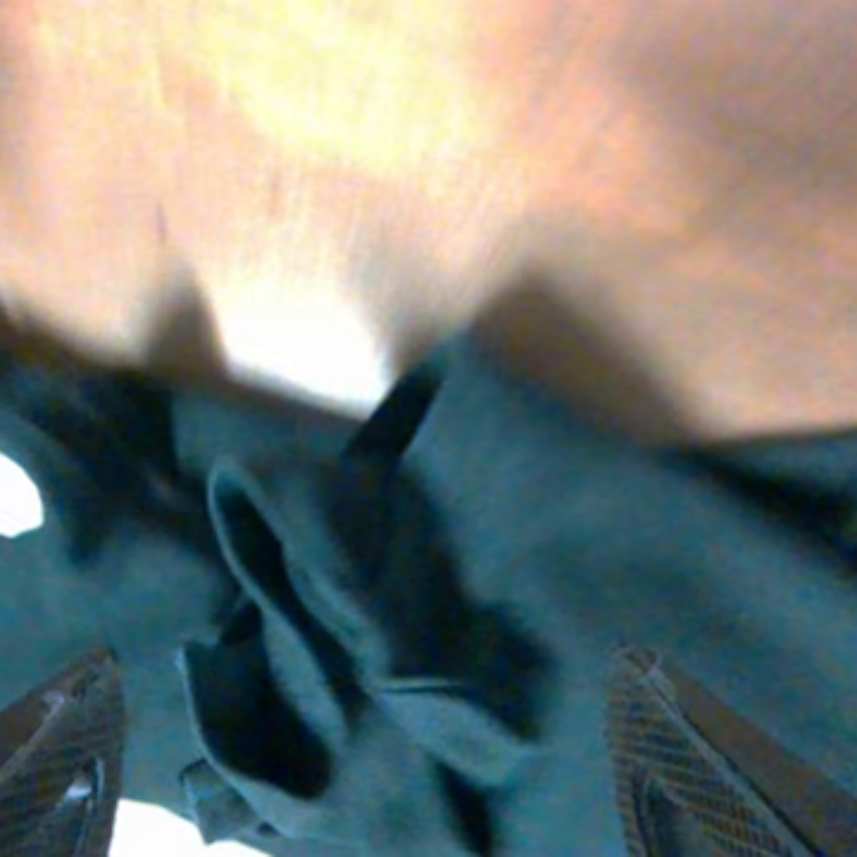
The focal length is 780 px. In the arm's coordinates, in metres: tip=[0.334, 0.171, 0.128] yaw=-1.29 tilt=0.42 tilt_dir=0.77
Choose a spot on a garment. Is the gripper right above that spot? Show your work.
Garment: at (365, 586)
Where the gripper would land: (455, 527)
Error right in the picture ≈ -0.020 m
Error up in the picture ≈ -0.011 m
Picture right, in the arm's axes = (cos(yaw), sin(yaw)) = (cos(-1.29), sin(-1.29)) = (0.277, -0.961)
Picture up, in the arm's axes = (-sin(yaw), cos(yaw)) = (0.961, 0.277)
Move = error right * picture right + error up * picture up = -0.020 * (0.277, -0.961) + (-0.011) * (0.961, 0.277) = (-0.016, 0.016) m
New position = tip + move = (0.334, 0.171) + (-0.016, 0.016) = (0.318, 0.187) m
Distance to move = sqrt((-0.016)^2 + 0.016^2) = 0.023 m
Lined up (within 0.02 m)? 0.023 >= 0.02, so no
